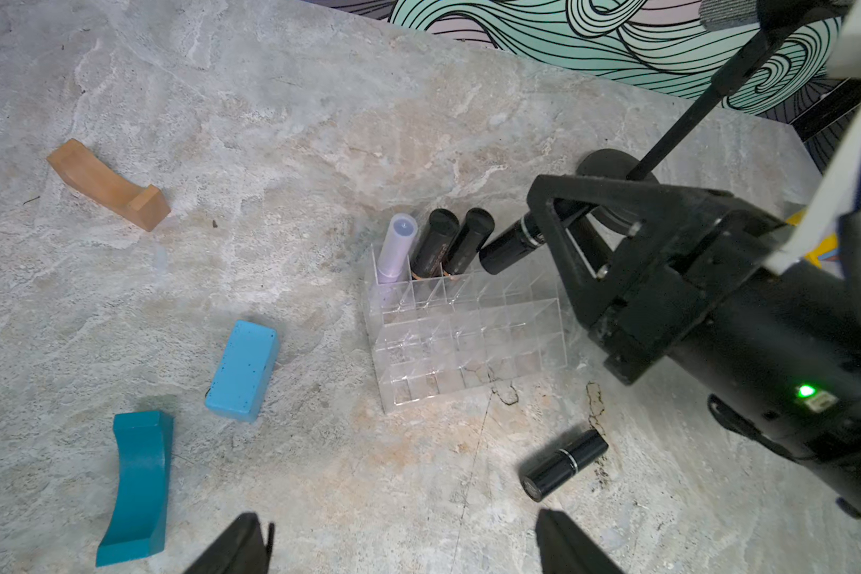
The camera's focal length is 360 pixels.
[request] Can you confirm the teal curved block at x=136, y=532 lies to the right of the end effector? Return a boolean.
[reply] false
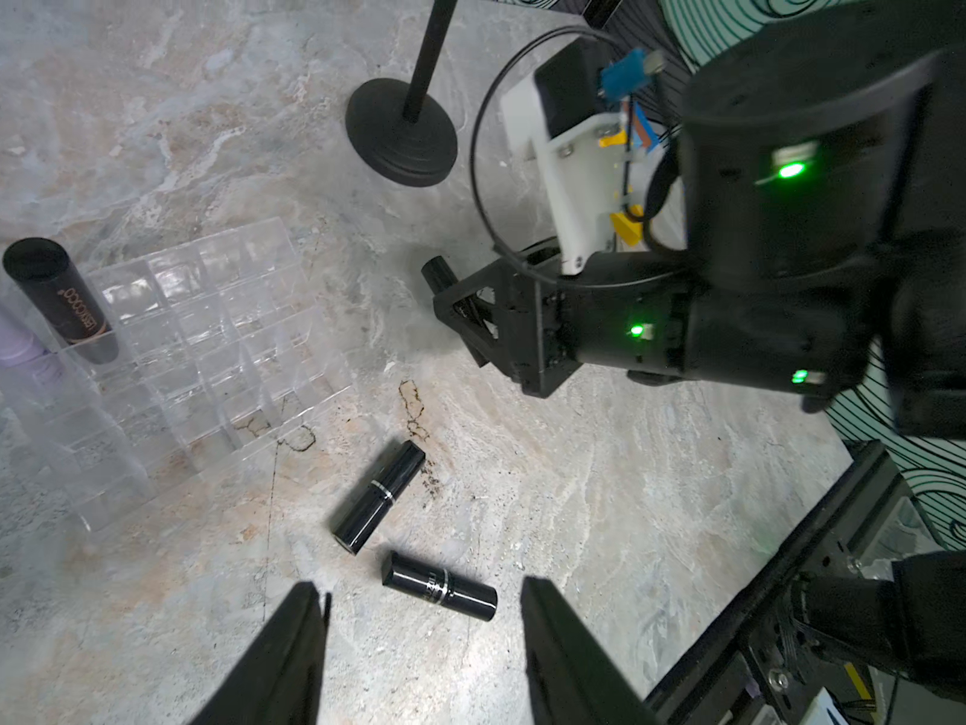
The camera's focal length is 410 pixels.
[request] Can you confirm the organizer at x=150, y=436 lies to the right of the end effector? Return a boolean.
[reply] false
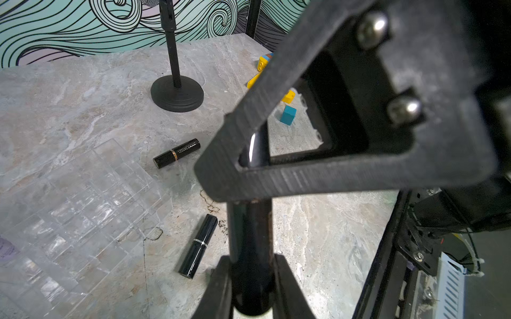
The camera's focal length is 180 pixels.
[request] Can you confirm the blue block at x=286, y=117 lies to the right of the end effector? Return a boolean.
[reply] true
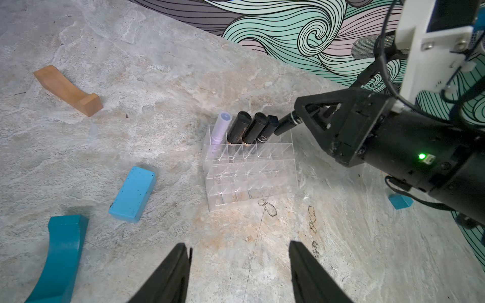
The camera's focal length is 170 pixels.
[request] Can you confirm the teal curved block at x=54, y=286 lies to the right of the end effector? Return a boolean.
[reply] false
